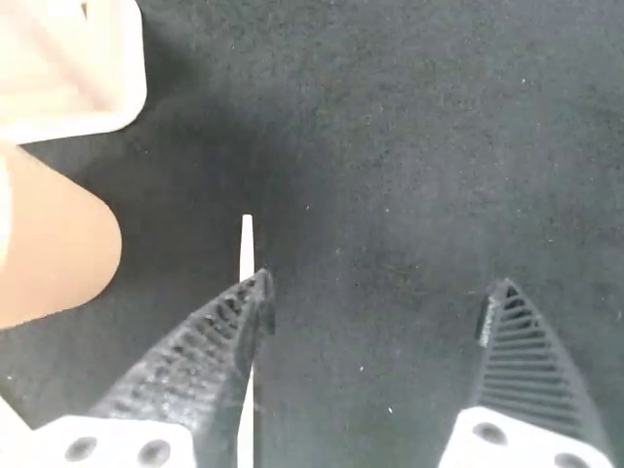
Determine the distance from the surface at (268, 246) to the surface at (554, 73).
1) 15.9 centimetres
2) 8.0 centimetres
1) 15.9 centimetres
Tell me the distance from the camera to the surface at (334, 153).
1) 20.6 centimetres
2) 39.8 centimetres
1) 20.6 centimetres
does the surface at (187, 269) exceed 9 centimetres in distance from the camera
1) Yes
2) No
1) Yes
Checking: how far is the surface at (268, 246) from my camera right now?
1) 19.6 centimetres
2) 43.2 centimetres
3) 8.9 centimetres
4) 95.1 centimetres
1) 19.6 centimetres
